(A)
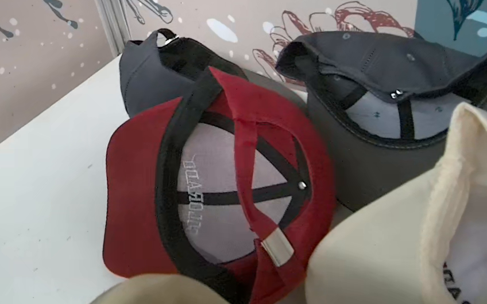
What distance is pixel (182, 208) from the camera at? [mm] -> 446
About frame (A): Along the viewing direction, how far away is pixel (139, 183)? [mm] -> 447
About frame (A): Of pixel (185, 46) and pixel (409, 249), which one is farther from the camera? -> pixel (185, 46)
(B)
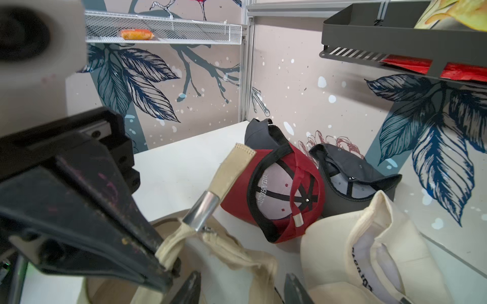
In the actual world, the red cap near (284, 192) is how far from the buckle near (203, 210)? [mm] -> 401
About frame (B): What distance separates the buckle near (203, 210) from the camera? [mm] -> 100
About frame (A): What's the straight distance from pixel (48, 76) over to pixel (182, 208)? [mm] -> 461
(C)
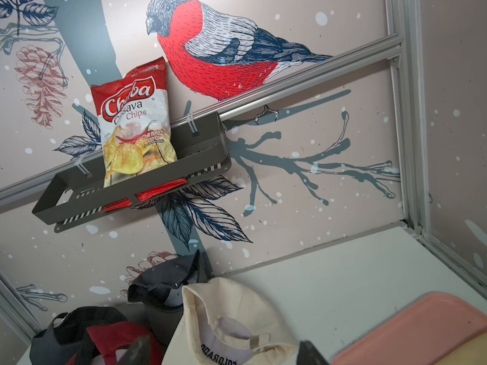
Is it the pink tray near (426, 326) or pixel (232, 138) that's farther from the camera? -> pixel (232, 138)
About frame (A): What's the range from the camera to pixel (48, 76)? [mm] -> 711
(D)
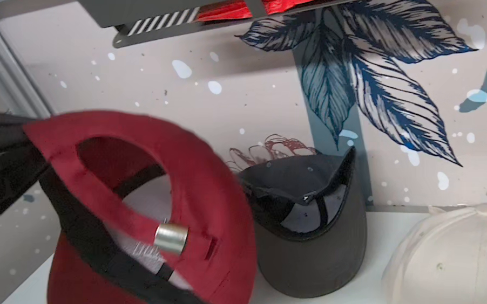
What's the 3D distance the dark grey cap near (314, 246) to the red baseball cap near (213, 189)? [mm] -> 241
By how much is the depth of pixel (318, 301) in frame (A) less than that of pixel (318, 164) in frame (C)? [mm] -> 286
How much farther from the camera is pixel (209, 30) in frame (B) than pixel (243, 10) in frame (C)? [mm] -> 122
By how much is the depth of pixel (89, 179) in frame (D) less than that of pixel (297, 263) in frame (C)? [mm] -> 342
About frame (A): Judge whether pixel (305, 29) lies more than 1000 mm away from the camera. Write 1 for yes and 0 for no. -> 0
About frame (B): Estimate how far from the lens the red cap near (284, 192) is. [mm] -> 469
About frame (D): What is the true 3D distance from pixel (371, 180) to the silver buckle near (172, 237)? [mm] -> 393
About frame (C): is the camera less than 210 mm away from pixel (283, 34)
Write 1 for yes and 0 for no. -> 0
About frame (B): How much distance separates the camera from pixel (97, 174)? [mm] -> 89
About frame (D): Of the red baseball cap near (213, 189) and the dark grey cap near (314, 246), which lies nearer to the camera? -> red baseball cap
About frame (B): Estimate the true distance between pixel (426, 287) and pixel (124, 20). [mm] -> 832
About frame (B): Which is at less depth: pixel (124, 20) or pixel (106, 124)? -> pixel (106, 124)
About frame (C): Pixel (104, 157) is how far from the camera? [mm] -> 440
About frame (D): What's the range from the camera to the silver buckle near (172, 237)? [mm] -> 285
